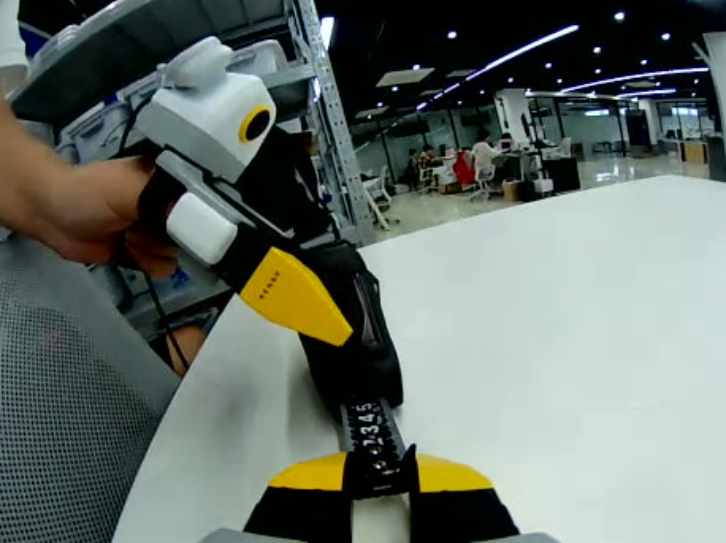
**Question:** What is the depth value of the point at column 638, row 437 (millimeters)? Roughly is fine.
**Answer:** about 94 mm

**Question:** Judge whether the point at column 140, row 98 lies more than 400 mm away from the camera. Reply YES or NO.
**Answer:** YES

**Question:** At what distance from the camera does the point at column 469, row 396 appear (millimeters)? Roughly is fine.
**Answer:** about 161 mm

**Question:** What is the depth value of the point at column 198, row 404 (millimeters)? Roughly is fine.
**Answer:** about 222 mm

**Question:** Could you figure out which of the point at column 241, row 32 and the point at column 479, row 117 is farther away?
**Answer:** the point at column 479, row 117

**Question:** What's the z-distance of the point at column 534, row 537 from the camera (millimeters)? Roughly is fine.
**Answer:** about 48 mm

